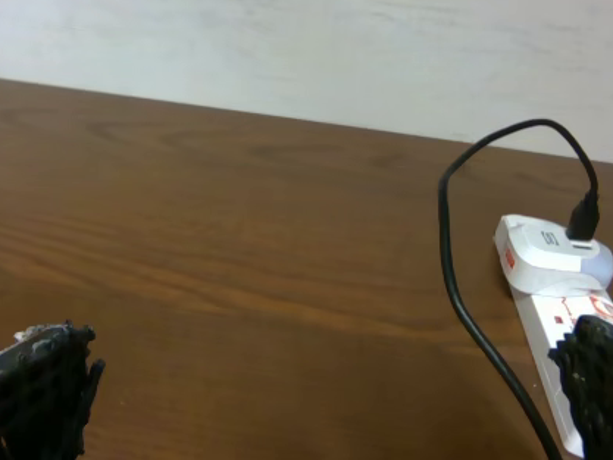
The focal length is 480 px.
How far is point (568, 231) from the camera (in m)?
0.34
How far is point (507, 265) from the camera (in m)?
0.35
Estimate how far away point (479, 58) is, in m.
0.56
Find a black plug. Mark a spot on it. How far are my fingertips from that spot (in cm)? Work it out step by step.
Where the fingertips would meet: at (315, 368), depth ≈ 9.5 cm
Black plug: at (582, 222), depth ≈ 33.4 cm
Ahead = object depth - fingertip depth = 33.4 - 9.5 = 23.9 cm
Right of the fingertips ≈ 18.8 cm
Down from the fingertips ≈ -1.4 cm
Total distance = √(ahead² + right² + down²) = √(23.9² + 18.8² + (-1.4)²) = 30.4 cm
